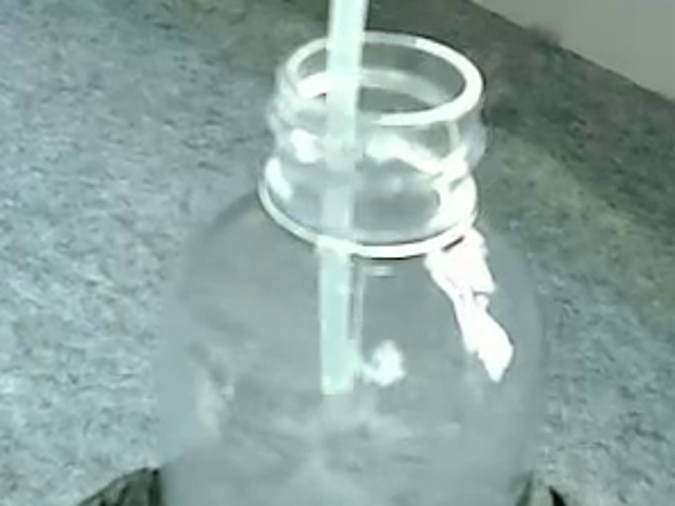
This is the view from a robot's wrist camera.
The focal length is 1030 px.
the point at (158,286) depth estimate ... 30.7 centimetres.
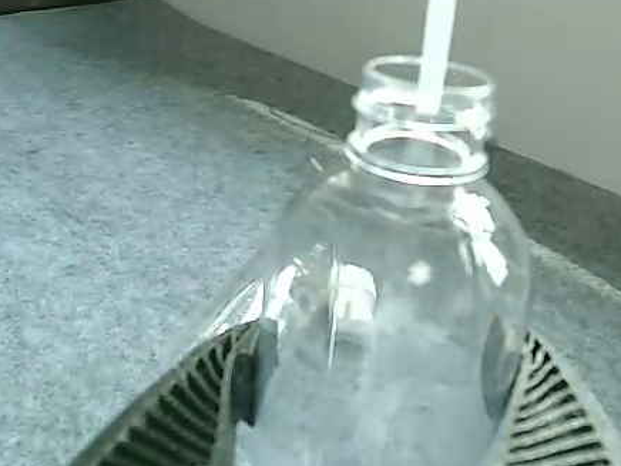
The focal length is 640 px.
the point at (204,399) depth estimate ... 10.4 centimetres.
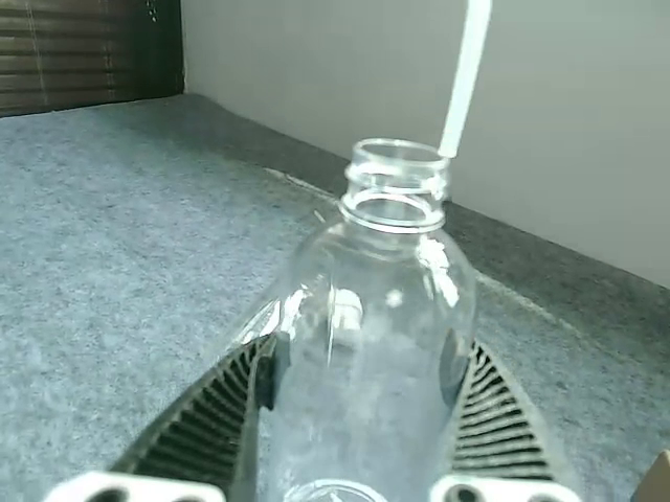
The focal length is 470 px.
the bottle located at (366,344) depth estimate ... 10.3 centimetres.
